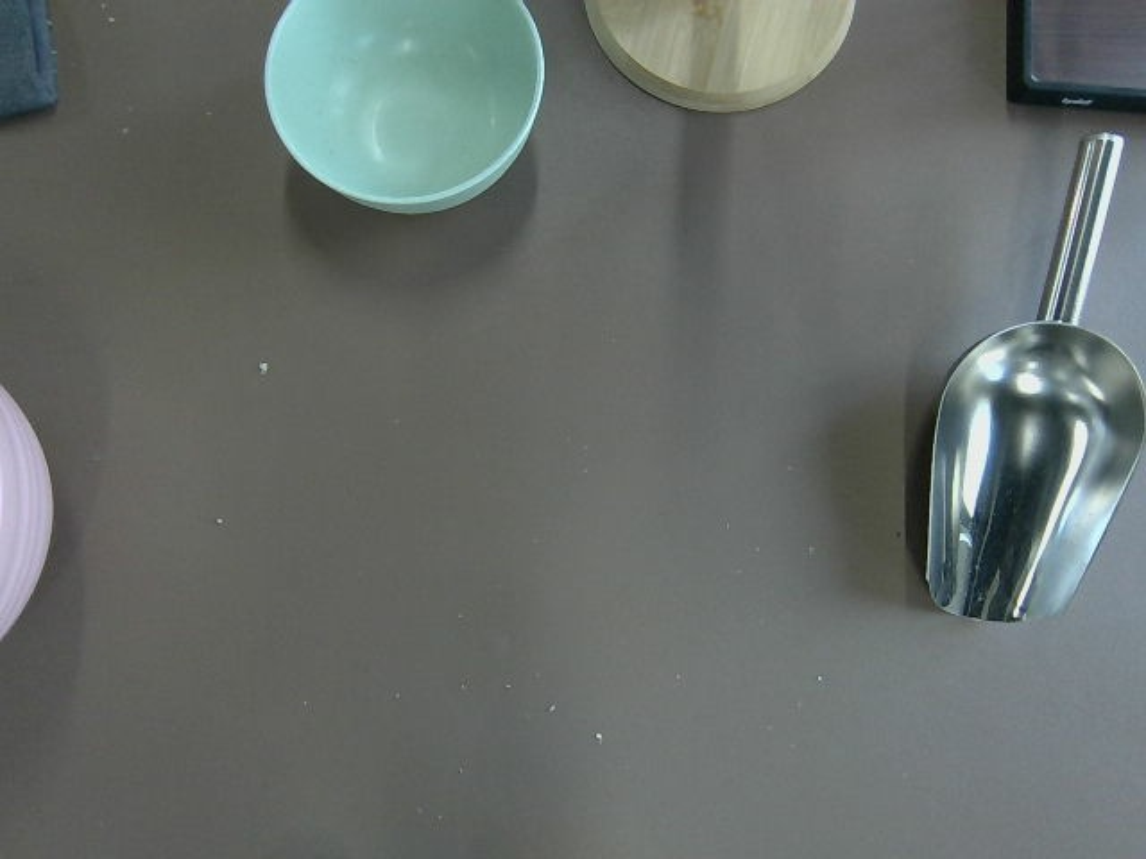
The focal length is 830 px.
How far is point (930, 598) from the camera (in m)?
0.419
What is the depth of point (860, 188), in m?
0.449
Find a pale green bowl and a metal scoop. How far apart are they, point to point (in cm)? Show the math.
Pale green bowl: at (403, 102), depth ≈ 44.4 cm
Metal scoop: at (1041, 407), depth ≈ 40.3 cm
Offset in the image plane ≈ 35.9 cm
Depth offset = 44.4 − 40.3 = 4.1 cm
Straight-line distance = √(offset in the image plane² + depth offset²) = √(35.9² + 4.1²) = 36.1 cm
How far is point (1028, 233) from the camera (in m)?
0.446
